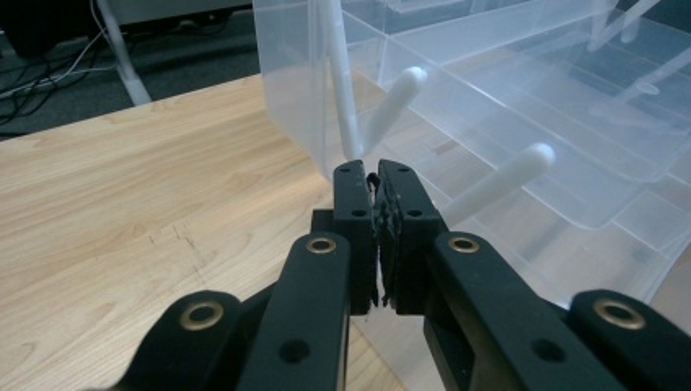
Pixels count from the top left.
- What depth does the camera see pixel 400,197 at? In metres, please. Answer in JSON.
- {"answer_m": 0.090}
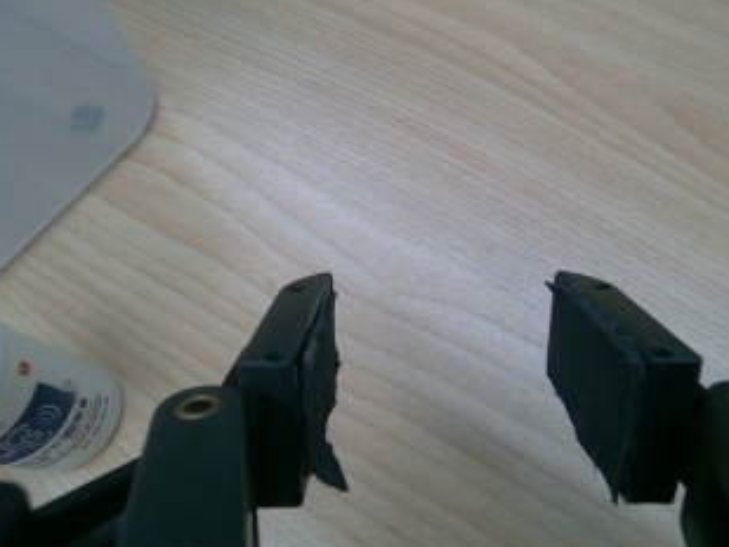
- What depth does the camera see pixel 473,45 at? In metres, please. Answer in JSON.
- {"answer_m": 0.201}
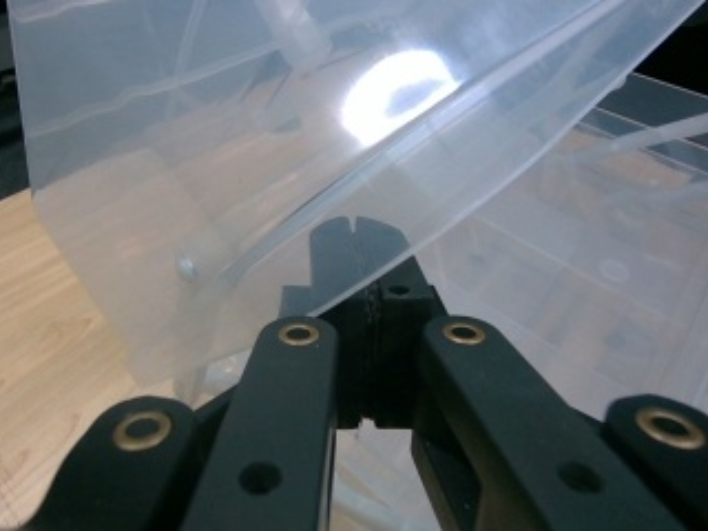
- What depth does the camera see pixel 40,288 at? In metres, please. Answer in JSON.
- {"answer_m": 0.355}
